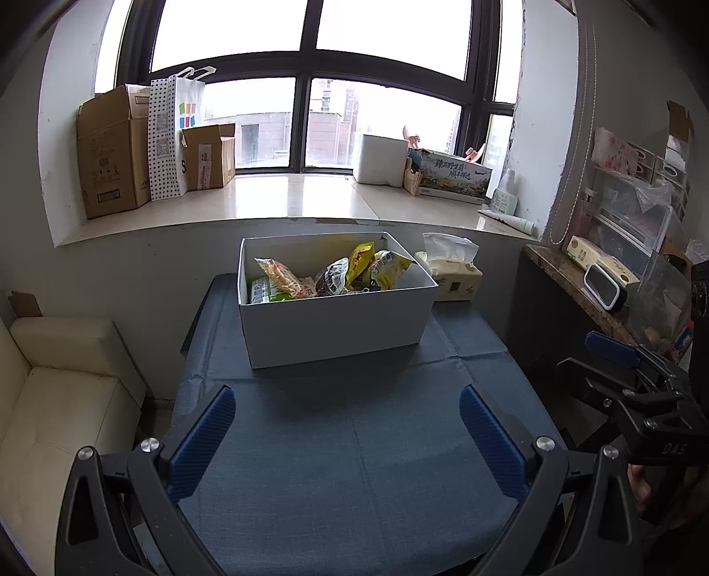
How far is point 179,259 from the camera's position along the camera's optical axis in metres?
0.54

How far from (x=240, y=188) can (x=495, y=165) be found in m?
0.96

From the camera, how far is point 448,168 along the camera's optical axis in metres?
0.81

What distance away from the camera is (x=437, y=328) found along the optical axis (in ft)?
1.66

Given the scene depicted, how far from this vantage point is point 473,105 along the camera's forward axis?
855 millimetres

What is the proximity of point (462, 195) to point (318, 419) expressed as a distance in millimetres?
909

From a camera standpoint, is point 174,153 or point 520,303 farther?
point 520,303

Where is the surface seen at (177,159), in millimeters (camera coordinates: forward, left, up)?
(600, 512, 438)

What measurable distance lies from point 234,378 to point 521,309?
95.1 centimetres

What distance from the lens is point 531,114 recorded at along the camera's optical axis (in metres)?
0.59

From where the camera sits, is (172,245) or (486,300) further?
(486,300)

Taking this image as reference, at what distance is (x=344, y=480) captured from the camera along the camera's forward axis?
0.884 feet

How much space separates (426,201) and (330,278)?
54.3 centimetres

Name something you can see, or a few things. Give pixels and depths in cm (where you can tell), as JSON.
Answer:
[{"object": "cream sofa", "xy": [58, 399]}, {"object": "dark counter", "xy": [576, 284], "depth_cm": 51.9}, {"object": "white box", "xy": [337, 328], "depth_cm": 38.3}, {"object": "blue-clothed table", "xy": [355, 465], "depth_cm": 28.7}, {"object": "tissue box", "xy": [452, 277], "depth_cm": 54.1}]

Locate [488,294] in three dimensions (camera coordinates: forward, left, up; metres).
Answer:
(0.781, -0.436, 0.040)

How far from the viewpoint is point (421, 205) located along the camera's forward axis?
2.440ft

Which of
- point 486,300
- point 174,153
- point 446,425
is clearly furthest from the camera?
point 486,300

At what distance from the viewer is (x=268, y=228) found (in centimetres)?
54.5
